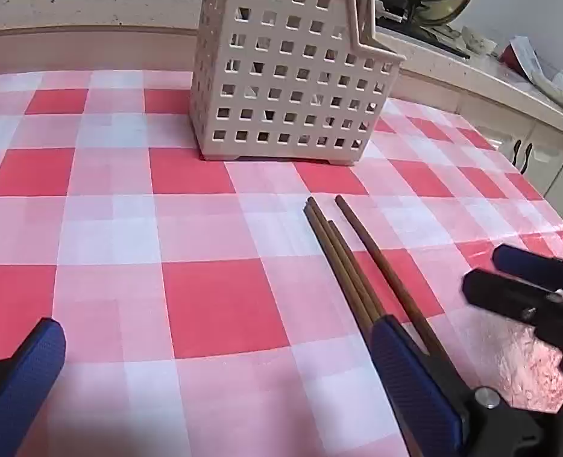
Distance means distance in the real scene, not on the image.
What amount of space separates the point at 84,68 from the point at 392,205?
34.7 centimetres

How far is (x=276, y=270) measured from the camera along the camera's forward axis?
0.21m

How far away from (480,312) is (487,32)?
1.40 meters

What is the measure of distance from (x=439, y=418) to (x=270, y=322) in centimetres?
11.7

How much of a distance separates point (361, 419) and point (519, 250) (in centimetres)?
15.2

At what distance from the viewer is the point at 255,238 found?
0.737 feet

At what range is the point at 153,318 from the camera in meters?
0.17

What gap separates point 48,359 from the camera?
0.09 m

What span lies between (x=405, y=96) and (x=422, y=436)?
530 mm

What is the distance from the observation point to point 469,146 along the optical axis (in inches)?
18.91

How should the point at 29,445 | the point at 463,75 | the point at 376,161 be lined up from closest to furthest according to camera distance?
the point at 29,445, the point at 376,161, the point at 463,75

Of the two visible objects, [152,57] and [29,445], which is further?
[152,57]

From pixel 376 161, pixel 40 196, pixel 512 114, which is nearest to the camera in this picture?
pixel 40 196

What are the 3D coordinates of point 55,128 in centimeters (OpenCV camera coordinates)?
(-18.0, -8.2, 25.3)

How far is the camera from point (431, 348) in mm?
196

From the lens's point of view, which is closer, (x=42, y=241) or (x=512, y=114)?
(x=42, y=241)

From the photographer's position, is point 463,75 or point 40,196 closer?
point 40,196

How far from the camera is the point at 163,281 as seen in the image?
0.18 m

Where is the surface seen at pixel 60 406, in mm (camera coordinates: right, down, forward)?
(-86, 74, 119)

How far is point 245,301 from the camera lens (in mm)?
188

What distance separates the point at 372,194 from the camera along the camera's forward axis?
0.30 m

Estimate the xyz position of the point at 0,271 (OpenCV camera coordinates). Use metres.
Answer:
(-0.143, 0.024, 0.151)

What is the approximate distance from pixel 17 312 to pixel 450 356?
0.23m
